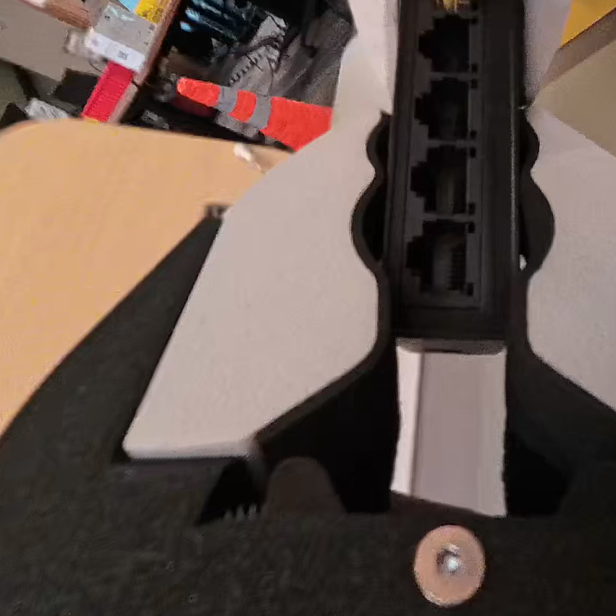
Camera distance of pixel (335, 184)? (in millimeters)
Somewhere near 101 millimeters.

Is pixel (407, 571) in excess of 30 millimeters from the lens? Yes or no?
Yes

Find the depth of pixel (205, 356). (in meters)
Pixel (205, 356) sits about 0.080 meters away.

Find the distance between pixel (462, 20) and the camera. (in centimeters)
Around 10.2 centimeters.

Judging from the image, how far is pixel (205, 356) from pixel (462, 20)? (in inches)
They're about 3.0 inches apart.

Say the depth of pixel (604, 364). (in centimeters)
Around 6.7 centimeters.

